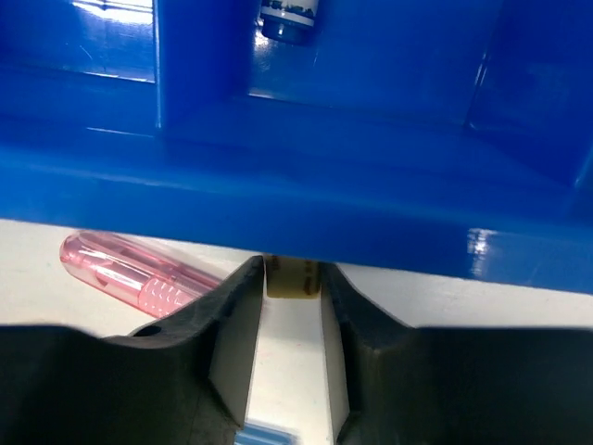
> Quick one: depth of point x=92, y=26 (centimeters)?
11 cm.
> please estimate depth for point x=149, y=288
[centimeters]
15 cm.
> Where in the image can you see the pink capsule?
x=130, y=273
